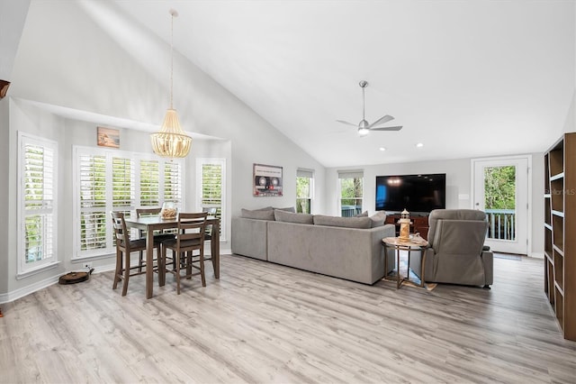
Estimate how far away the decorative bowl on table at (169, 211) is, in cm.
366.6
